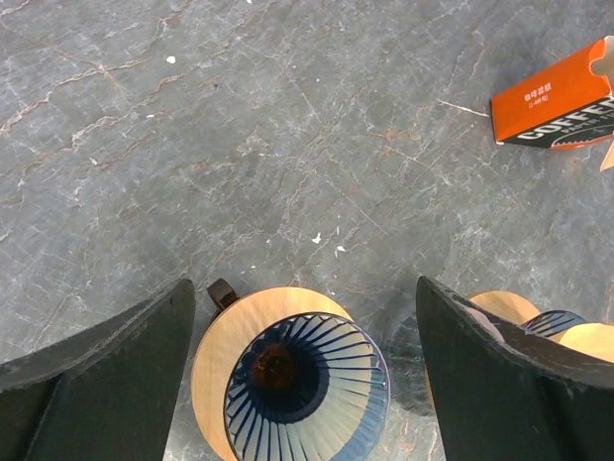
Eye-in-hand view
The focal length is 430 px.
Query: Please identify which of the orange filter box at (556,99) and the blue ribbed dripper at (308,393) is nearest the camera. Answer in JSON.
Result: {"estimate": "blue ribbed dripper"}
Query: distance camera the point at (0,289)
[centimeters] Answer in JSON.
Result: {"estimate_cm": 31.0}
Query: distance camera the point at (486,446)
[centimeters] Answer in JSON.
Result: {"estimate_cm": 9.0}
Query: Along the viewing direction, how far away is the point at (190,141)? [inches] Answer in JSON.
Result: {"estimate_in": 14.5}
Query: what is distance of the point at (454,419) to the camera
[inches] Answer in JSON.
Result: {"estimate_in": 4.3}
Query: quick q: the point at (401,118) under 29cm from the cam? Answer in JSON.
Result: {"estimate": false}
